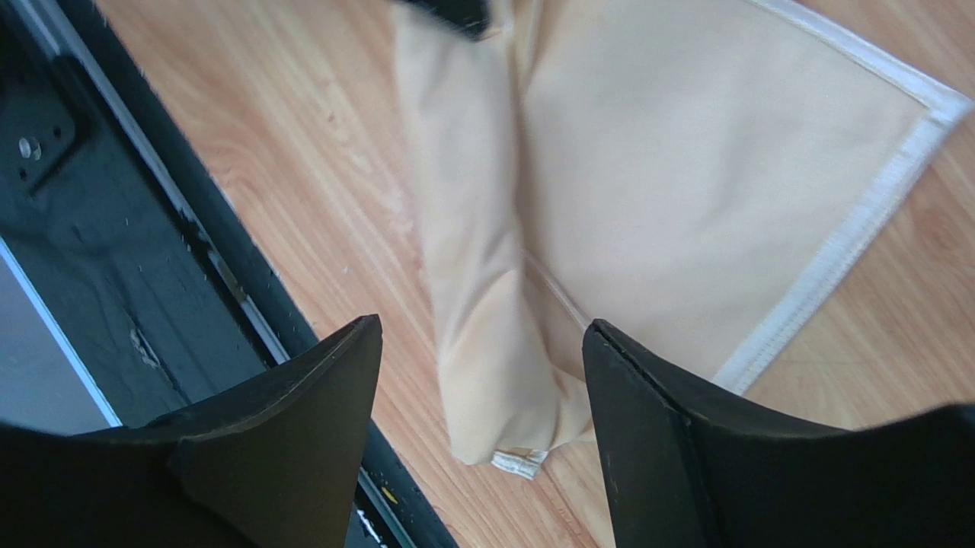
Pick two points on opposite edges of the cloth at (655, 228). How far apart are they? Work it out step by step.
True size: about 19.7 cm
Edge pixels: (421, 245), (892, 211)
Apparent size = sqrt((892 - 421)^2 + (245 - 211)^2) = 472 px
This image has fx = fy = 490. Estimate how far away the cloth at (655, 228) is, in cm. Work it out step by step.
Depth = focal length * true size / apparent size = 490 * 19.7 / 472 = 20.5 cm
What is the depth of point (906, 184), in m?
0.19
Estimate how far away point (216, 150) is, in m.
0.28
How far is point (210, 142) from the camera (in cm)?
27.6
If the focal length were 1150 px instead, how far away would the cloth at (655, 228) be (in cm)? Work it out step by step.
Depth = focal length * true size / apparent size = 1150 * 19.7 / 472 = 48.0 cm
